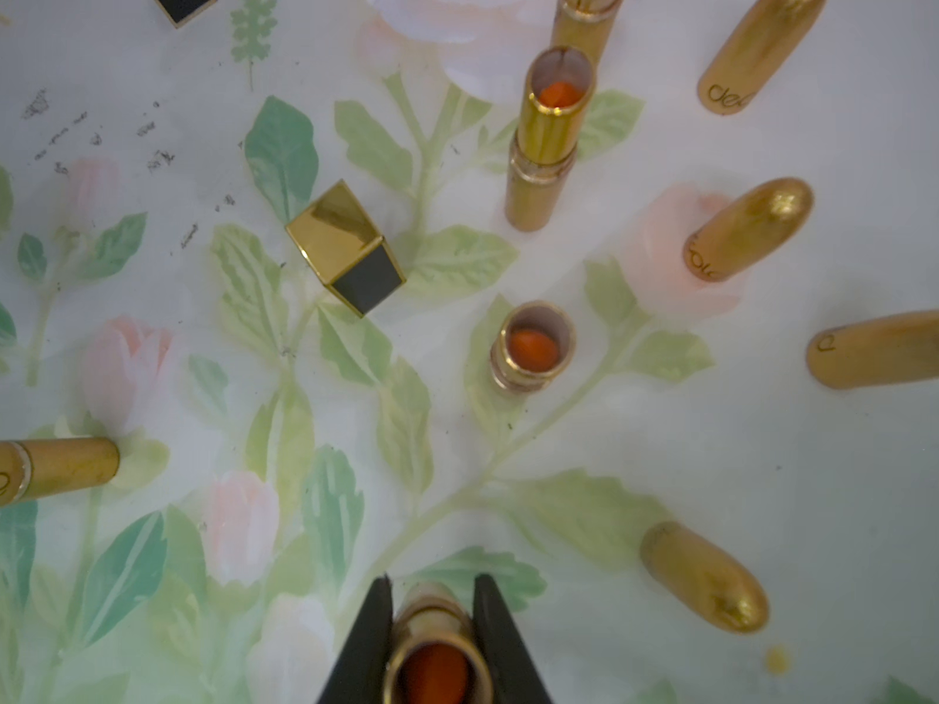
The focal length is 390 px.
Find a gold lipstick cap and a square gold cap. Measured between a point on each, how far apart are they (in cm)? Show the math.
Gold lipstick cap: at (760, 221), depth ≈ 11.0 cm
Square gold cap: at (337, 238), depth ≈ 11.7 cm
Difference in the image plane ≈ 12.0 cm
Depth difference = 11.7 - 11.0 = 0.7 cm
Total distance = √(difference in the image plane² + depth difference²) = √(12.0² + 0.7²) = 12.0 cm
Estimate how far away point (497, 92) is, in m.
0.155
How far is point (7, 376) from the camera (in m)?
0.167
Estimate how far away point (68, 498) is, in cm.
15.8
